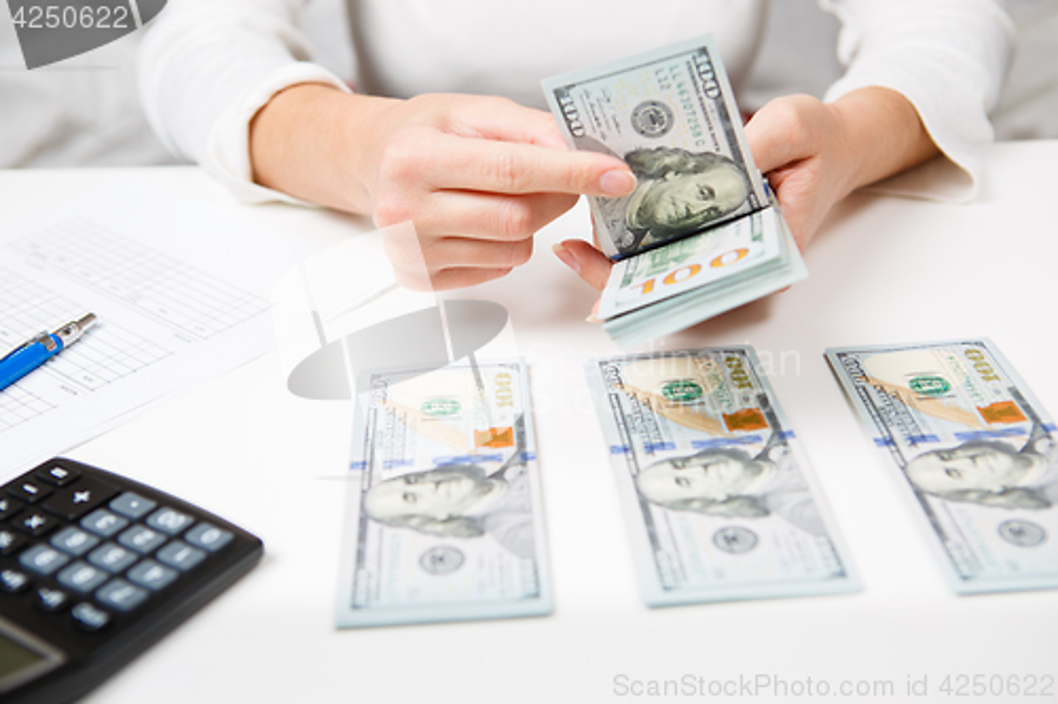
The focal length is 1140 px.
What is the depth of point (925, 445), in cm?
46.9
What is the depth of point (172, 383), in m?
0.525
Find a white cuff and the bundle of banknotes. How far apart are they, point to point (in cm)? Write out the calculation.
White cuff: at (238, 132), depth: about 65.9 cm
Bundle of banknotes: at (676, 193), depth: about 53.4 cm
Offset across the image: about 24.2 cm
Depth offset = 65.9 - 53.4 = 12.5 cm
Straight-line distance = sqrt(offset across the image^2 + depth offset^2) = sqrt(24.2^2 + 12.5^2) = 27.2 cm
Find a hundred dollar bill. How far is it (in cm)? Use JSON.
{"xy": [714, 480], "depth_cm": 45.3}
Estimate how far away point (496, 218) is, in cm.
53.2
